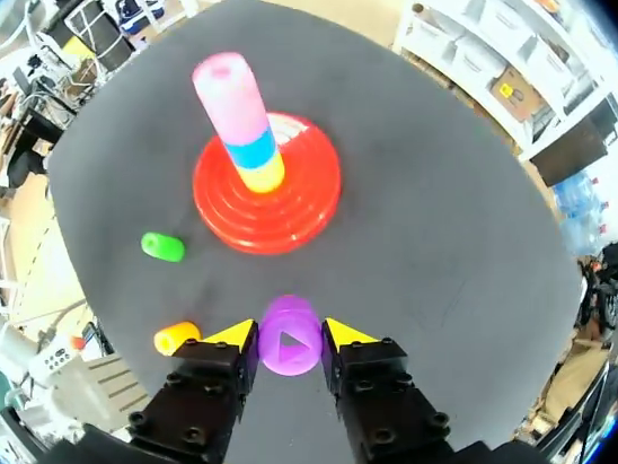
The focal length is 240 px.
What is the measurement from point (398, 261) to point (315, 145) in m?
0.163

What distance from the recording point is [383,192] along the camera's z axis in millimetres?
273

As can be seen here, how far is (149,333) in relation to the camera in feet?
0.797

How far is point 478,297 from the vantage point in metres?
0.245

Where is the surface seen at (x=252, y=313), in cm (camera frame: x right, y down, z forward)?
(-6.3, 9.0, 24.9)

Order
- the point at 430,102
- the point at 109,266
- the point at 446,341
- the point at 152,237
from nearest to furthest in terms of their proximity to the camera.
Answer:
the point at 152,237 → the point at 446,341 → the point at 109,266 → the point at 430,102

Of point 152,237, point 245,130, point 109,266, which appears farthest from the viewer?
point 109,266

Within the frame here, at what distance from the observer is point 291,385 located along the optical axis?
0.232 metres

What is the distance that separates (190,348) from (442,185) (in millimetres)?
314

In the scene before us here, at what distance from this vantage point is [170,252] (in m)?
0.233

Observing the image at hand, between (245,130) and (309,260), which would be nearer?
(245,130)

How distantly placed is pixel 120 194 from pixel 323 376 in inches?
15.05

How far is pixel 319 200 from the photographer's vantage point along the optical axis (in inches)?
9.87

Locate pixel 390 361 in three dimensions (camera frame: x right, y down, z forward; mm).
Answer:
(30, 46, 73)

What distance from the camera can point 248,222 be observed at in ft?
0.806

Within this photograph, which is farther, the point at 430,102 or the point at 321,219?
the point at 430,102

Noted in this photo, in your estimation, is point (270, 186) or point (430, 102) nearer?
point (270, 186)

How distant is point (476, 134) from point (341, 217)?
0.891 ft

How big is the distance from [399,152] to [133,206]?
376 mm

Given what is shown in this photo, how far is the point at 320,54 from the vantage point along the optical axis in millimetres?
319

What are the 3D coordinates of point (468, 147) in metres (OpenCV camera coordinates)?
(0.241, -0.128, 0.284)

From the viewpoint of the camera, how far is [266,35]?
334 millimetres

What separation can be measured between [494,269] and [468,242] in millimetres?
61
